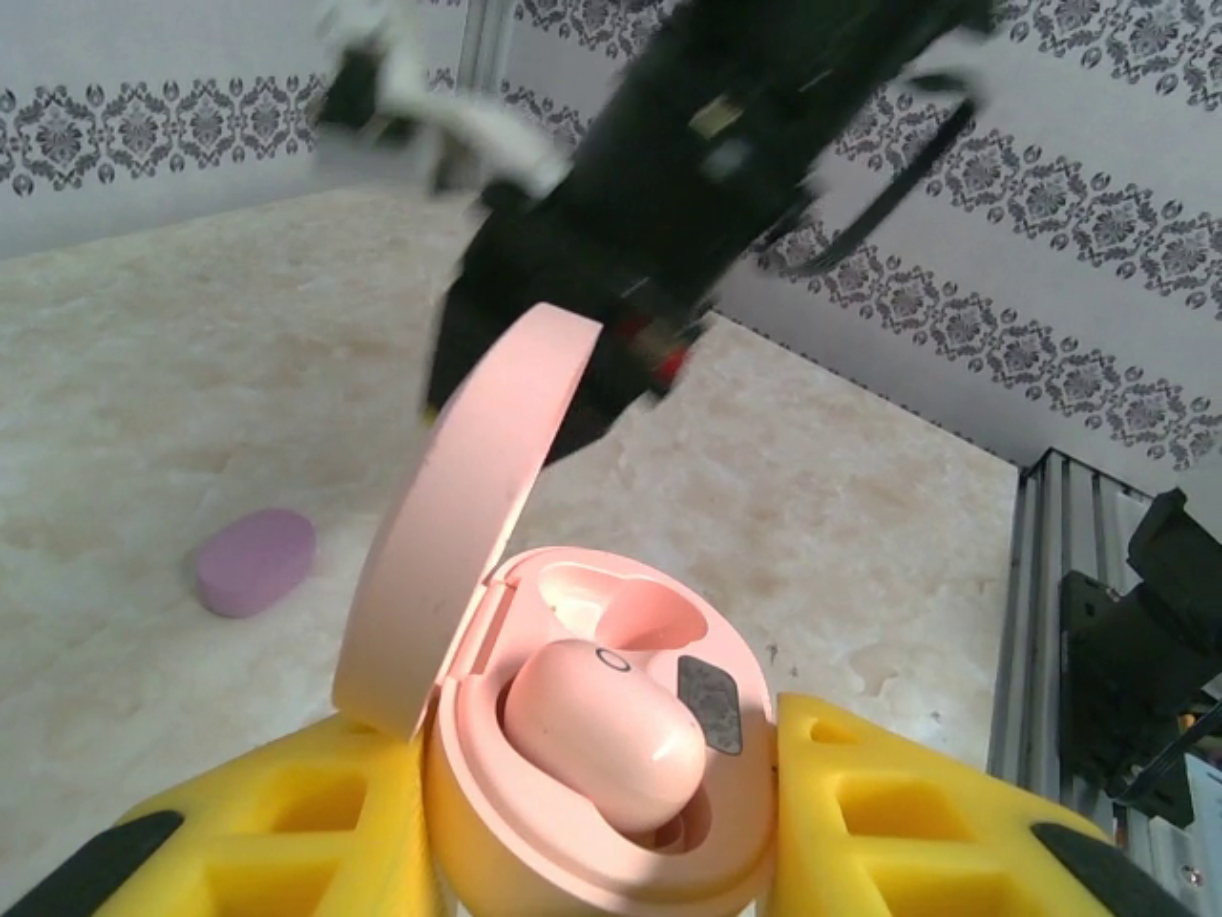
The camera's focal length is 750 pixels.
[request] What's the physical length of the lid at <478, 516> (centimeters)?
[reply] 4.9
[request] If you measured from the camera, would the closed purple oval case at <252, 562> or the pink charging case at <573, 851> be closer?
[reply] pink charging case
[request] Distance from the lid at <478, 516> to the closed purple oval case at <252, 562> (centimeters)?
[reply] 32.8
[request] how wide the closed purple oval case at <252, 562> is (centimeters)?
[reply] 6.1
